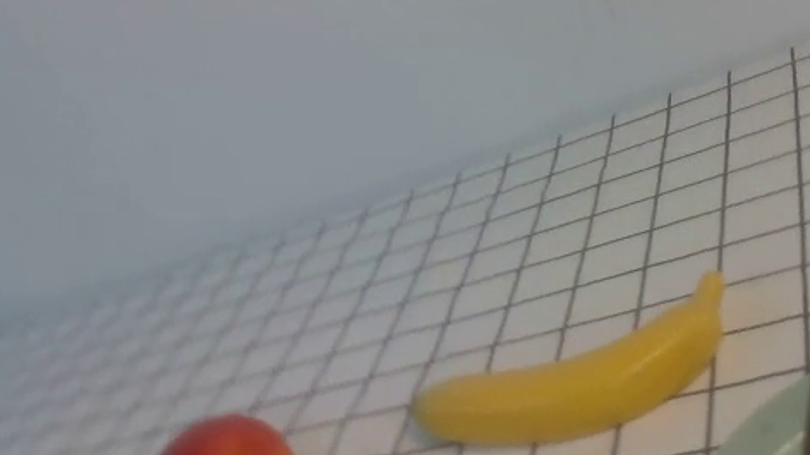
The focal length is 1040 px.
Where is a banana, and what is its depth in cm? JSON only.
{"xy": [579, 397], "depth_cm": 52.9}
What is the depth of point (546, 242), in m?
0.742
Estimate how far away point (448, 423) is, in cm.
57.2
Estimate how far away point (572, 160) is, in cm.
83.3
